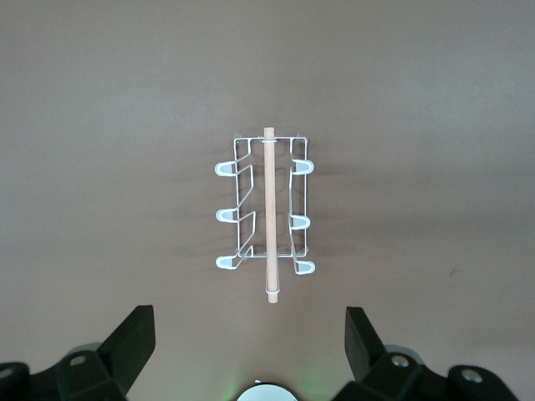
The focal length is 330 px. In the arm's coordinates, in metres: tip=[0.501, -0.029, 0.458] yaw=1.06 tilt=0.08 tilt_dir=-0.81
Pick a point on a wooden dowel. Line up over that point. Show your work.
Wooden dowel: at (272, 266)
Going straight down, the gripper lands at: (267, 216)
Offset right in the image ≈ 0.005 m
Offset up in the image ≈ -0.075 m
Image right, in the arm's axes = (cos(yaw), sin(yaw)) = (cos(1.06), sin(1.06)) = (0.489, 0.872)
Image up, in the arm's axes = (-sin(yaw), cos(yaw)) = (-0.872, 0.489)
Move = offset right × image right + offset up × image up = 0.005 × (0.489, 0.872) + (-0.075) × (-0.872, 0.489) = (0.068, -0.032) m
New position = tip + move = (0.501, -0.029) + (0.068, -0.032) = (0.569, -0.061) m
Length of the move = √(0.068² + (-0.032)²) = 0.075 m
Lined up before moving (within 0.02 m)? 0.075 ≥ 0.02, so no
